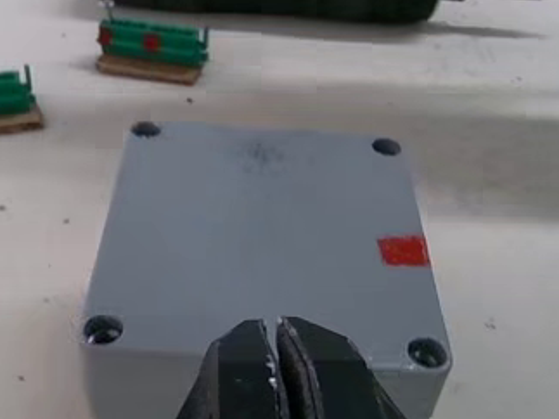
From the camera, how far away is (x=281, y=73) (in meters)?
0.313

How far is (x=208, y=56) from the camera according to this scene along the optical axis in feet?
1.041

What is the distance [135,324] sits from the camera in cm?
12.6

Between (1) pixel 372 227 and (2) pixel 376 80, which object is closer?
(1) pixel 372 227

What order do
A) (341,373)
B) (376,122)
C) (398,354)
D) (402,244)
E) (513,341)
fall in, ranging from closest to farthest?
(341,373)
(398,354)
(402,244)
(513,341)
(376,122)

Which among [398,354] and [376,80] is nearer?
[398,354]

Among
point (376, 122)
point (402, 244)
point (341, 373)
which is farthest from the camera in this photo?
point (376, 122)

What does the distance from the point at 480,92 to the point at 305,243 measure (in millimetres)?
200

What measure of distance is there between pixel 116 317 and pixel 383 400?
0.069m

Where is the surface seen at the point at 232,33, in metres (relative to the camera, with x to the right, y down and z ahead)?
(-0.023, -0.084, 0.337)

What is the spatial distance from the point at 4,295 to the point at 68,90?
11.4cm

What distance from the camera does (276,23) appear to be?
35.0cm

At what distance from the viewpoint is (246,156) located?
17.0 centimetres

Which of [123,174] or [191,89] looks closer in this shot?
[123,174]

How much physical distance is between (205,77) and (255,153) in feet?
0.464

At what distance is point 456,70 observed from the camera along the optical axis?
1.100ft

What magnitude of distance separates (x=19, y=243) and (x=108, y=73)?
108 mm

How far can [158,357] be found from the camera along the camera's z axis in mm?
123

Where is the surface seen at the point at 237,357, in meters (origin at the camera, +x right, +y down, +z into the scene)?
(-0.005, 0.017, 0.078)

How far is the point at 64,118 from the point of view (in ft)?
0.879

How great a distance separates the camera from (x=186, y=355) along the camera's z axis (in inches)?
4.86

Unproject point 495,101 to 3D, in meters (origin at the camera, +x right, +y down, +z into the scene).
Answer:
(0.094, -0.047, 0.318)

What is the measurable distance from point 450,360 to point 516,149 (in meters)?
0.180
